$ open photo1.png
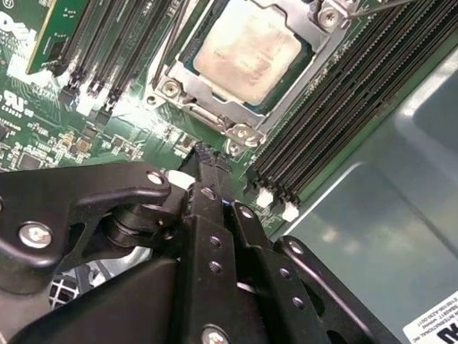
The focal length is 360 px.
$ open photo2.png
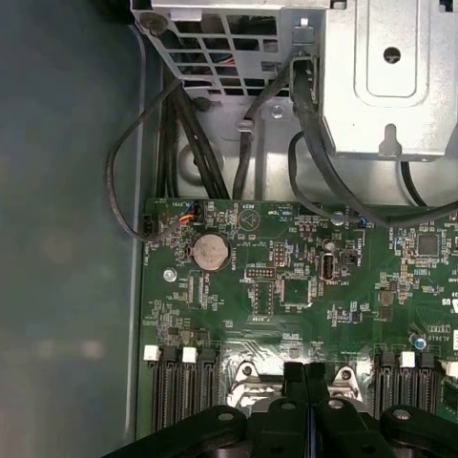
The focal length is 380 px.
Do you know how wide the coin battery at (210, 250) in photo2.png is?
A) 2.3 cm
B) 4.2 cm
A
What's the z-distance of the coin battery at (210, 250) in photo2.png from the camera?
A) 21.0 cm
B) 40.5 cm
A
